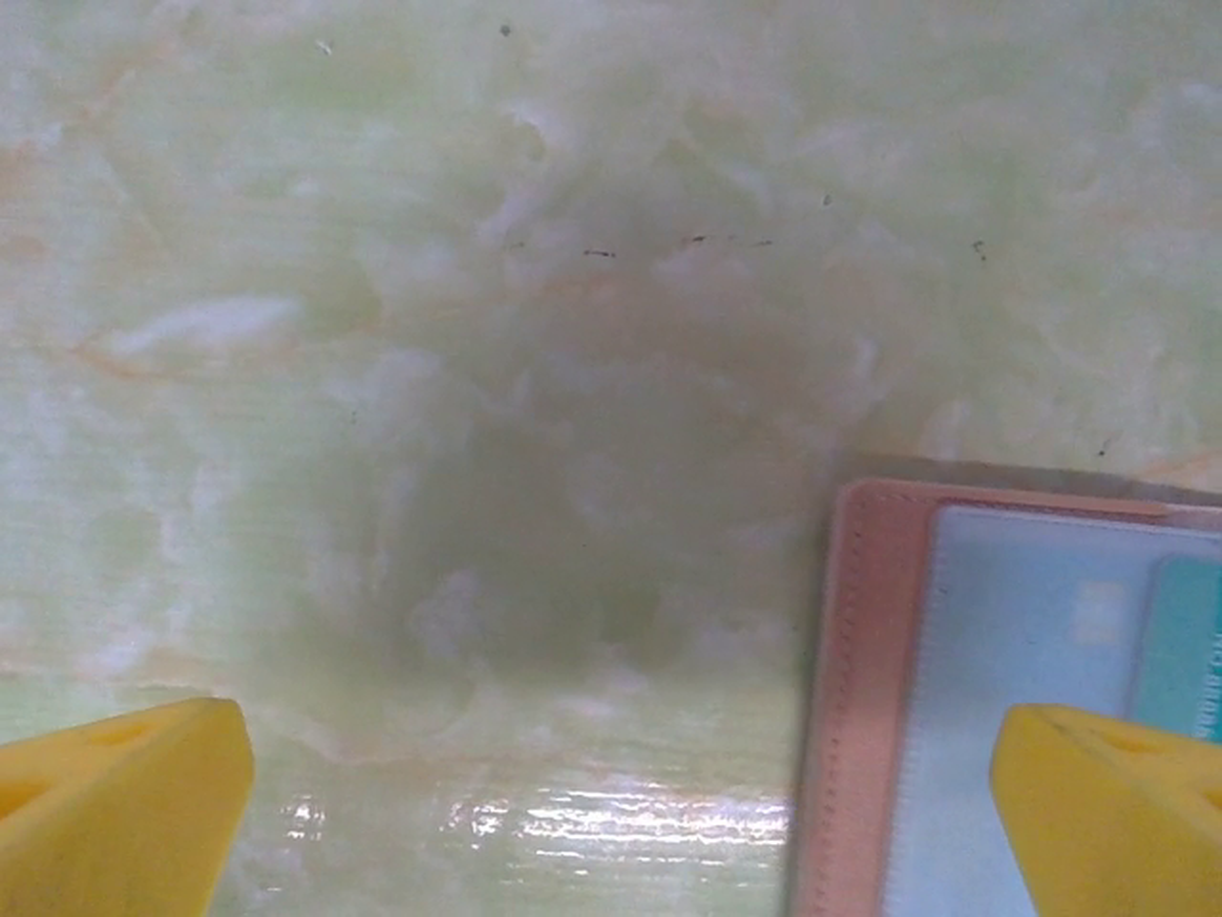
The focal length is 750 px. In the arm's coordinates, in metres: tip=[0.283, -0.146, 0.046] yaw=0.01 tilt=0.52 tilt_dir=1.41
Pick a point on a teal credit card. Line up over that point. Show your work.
Teal credit card: pixel (1177, 692)
Where the gripper would land: (601, 631)
Error right in the picture: about 0.105 m
Error up in the picture: about -0.012 m
Picture right, in the arm's axes = (cos(yaw), sin(yaw)) = (cos(0.01), sin(0.01)) = (1.000, 0.010)
Picture up, in the arm's axes = (-sin(yaw), cos(yaw)) = (-0.010, 1.000)
Move = error right * picture right + error up * picture up = 0.105 * (1.000, 0.010) + (-0.012) * (-0.010, 1.000) = (0.105, -0.011) m
Goal = tip + move = (0.283, -0.146) + (0.105, -0.011) = (0.388, -0.157) m
Distance to move = sqrt(0.105^2 + (-0.011)^2) = 0.106 m
Lined up before the move (within 0.02 m)? 0.106 >= 0.02, so no
